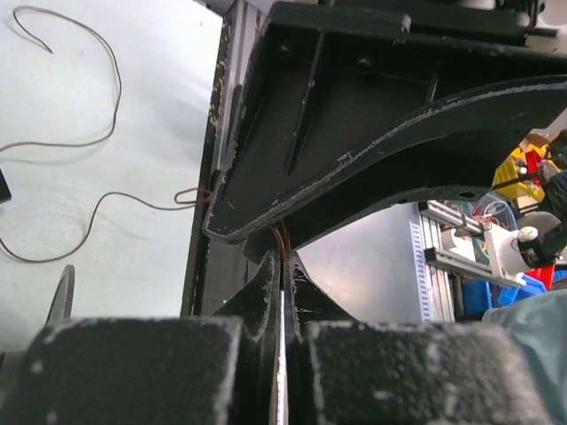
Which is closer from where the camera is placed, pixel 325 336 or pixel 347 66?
pixel 325 336

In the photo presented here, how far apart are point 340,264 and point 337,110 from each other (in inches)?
19.39

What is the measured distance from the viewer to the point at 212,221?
12.5 centimetres

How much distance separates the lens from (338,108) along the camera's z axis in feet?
0.40

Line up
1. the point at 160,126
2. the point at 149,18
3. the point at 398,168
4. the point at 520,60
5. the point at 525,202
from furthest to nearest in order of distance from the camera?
the point at 525,202 → the point at 149,18 → the point at 160,126 → the point at 398,168 → the point at 520,60

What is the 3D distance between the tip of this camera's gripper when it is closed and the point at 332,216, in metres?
0.03

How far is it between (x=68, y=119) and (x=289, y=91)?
379mm

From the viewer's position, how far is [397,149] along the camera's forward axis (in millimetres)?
119

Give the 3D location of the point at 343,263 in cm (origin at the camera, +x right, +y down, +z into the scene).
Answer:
(9.8, 8.3, 59.8)

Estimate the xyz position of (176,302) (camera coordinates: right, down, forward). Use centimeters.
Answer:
(-13.1, 10.4, 41.1)

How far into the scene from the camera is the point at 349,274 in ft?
1.96

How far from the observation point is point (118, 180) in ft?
1.36

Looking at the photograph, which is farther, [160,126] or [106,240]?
[160,126]

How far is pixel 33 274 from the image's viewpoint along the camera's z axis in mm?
335

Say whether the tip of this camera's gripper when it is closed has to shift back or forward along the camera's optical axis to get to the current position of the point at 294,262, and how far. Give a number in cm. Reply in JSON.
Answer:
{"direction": "back", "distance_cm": 2.4}

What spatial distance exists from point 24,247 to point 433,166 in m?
0.38

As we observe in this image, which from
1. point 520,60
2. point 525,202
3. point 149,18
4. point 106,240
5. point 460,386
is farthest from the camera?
point 525,202

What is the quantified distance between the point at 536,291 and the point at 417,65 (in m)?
1.57

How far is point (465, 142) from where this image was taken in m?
0.16

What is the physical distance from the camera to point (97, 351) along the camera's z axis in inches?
1.29

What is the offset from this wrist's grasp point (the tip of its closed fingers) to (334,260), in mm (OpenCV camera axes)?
(83, 60, 438)

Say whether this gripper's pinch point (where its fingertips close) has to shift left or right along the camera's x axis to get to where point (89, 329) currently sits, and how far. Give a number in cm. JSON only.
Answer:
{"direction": "left", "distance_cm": 1.8}

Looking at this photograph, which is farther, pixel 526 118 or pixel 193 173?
pixel 193 173

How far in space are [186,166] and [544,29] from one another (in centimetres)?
43.1

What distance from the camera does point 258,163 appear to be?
0.414ft

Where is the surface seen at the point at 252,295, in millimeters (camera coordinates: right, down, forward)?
(-9, 22, 94)

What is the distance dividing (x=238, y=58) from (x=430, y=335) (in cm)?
64.2
